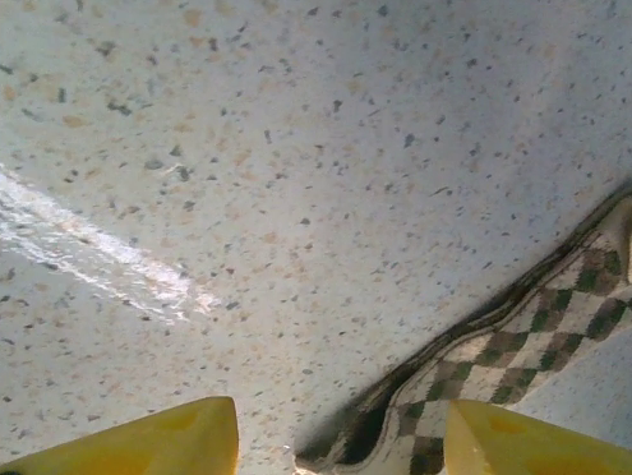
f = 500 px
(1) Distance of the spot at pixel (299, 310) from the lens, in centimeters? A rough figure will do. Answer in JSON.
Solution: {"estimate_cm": 17}
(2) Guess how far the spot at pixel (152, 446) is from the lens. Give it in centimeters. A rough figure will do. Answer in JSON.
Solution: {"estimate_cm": 7}
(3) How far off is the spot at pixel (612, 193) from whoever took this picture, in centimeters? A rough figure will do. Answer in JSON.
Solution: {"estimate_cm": 21}
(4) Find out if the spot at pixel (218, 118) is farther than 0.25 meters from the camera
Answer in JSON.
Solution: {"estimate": false}
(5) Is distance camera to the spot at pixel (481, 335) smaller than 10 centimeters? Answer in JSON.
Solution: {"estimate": false}
